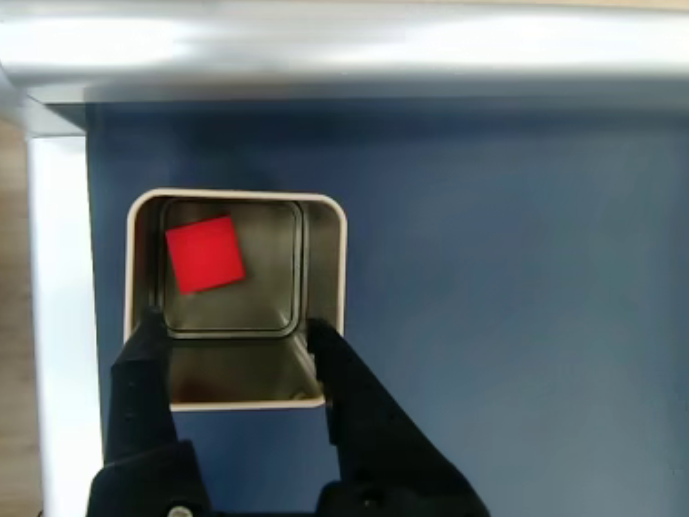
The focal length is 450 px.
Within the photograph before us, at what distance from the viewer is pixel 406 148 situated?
25.9 cm

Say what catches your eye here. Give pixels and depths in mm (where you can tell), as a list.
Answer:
- container [326,303]
- silver rail [64,330]: 209 mm
- red cube [202,253]: 211 mm
- dark blue mat [544,330]: 297 mm

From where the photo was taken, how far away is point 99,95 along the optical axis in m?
0.137

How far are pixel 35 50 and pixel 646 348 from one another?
360mm

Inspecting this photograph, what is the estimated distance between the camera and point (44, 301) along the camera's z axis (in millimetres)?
205

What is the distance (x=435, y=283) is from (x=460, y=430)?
0.292 feet

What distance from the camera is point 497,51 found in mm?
151

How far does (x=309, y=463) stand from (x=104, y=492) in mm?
195

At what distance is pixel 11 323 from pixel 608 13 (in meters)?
0.892

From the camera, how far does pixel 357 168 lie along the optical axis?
0.252 meters

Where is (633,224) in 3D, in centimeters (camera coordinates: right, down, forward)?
(17.5, -2.2, 30.6)

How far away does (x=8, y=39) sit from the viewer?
109 mm

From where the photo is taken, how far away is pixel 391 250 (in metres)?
0.265

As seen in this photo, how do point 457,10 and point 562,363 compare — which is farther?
point 562,363

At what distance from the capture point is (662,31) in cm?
16.5

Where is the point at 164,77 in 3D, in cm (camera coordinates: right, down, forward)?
(-5.6, -5.6, 12.9)

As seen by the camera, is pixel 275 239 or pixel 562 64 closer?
pixel 562 64
